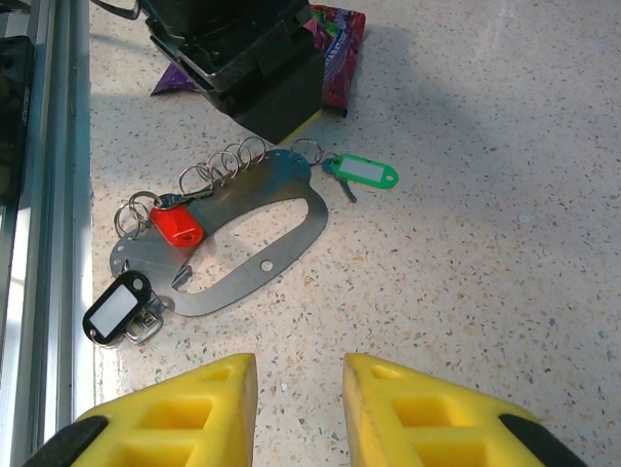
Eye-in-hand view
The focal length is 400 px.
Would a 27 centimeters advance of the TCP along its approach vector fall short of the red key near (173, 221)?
Nope.
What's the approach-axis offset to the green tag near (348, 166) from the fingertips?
21.1 centimeters.
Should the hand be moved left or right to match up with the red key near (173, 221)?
Left.
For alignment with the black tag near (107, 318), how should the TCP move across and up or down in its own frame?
10.5 centimeters to the left, 7.1 centimeters down.
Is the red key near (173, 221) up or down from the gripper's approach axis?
Down.
